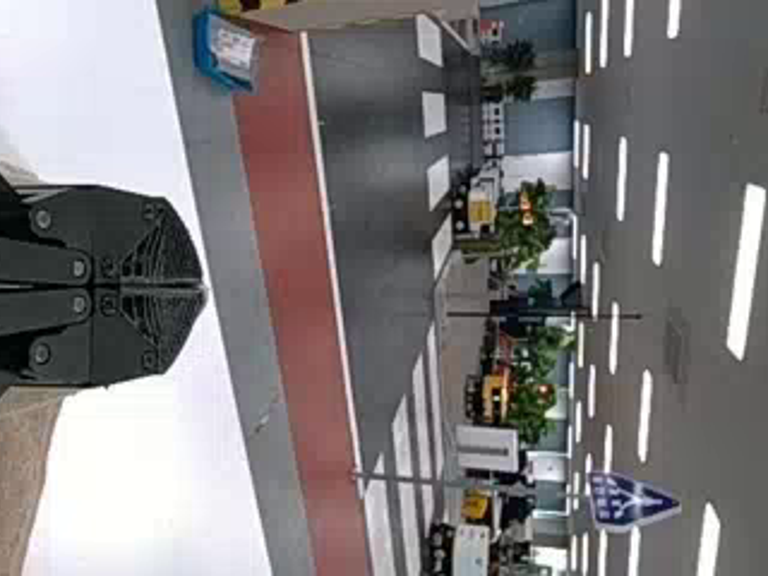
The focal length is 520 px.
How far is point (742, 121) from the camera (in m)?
3.691
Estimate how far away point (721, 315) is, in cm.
414.3
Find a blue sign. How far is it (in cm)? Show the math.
Pixel: (630, 502)
Endpoints: (594, 502), (680, 502)
Size in pixels = 680 − 594 = 86 px
Real size ≈ 48.4 cm
Depth = focal length × real size ÷ size in pixels = 520 × 48.4 ÷ 86 = 292.7 cm
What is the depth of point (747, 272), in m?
3.593
